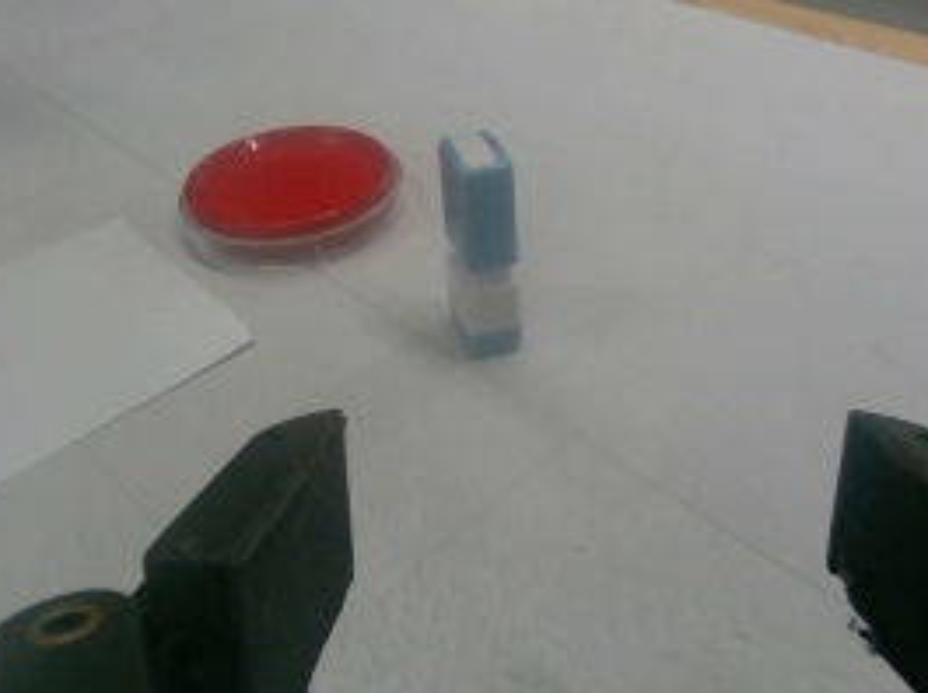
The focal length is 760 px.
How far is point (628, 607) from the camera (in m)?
0.170
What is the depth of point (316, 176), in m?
0.282
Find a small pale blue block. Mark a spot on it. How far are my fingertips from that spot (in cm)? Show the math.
Where the fingertips would meet: pixel (584, 463), depth ≈ 11.2 cm
Small pale blue block: pixel (478, 166), depth ≈ 18.7 cm
Forward = object depth - fingertip depth = 18.7 - 11.2 = 7.5 cm
Right of the fingertips ≈ -2.0 cm
Down from the fingertips ≈ -6.9 cm
Total distance = sqrt(forward^2 + right^2 + down^2) = sqrt(7.5^2 + (-2.0)^2 + (-6.9)^2) = 10.4 cm
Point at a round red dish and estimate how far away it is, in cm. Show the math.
Pixel: (292, 190)
Edge pixels: (183, 202), (395, 184)
Apparent size = sqrt((395 - 183)^2 + (202 - 184)^2) = 213 px
True size ≈ 7.6 cm
Distance from the camera = focal length * true size / apparent size = 760 * 7.6 / 213 = 27.1 cm
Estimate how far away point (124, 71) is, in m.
0.389
